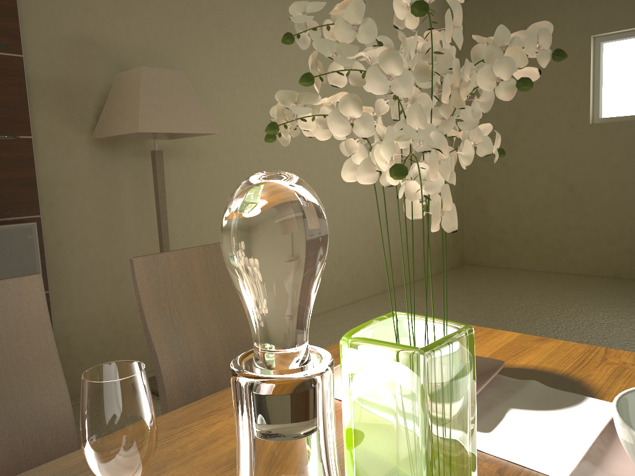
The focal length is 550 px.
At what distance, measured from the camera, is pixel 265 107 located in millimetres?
4060

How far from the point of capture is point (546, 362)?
1172mm

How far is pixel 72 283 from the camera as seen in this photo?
3058 mm

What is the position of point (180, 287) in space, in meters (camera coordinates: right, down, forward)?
(-0.37, 0.14, 1.50)

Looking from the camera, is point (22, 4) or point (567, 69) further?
point (567, 69)

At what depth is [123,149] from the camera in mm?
3245

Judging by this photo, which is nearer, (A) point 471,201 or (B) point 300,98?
(B) point 300,98

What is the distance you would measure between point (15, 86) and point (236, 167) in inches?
58.9

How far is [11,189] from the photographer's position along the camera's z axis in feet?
9.07

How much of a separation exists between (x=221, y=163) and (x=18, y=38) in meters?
1.41

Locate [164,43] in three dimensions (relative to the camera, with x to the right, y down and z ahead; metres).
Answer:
(-0.95, -1.21, 3.41)

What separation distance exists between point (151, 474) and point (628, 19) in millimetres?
5849

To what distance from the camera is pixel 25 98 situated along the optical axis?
2.79m

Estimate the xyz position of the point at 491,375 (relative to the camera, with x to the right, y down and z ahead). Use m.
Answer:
(0.32, 0.25, 1.02)

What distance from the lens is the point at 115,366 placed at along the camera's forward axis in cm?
60

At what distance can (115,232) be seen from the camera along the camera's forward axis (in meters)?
3.23

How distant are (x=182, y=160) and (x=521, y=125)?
392 cm

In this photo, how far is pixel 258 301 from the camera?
0.81 feet

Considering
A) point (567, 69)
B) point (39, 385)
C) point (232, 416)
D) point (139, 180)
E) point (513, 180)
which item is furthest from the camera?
point (513, 180)

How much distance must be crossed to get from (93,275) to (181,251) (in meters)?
1.87

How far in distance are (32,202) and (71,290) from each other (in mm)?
532

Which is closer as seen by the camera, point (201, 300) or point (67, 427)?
point (67, 427)

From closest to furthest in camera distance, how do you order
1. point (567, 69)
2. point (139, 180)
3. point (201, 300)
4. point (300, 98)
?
point (300, 98), point (201, 300), point (139, 180), point (567, 69)
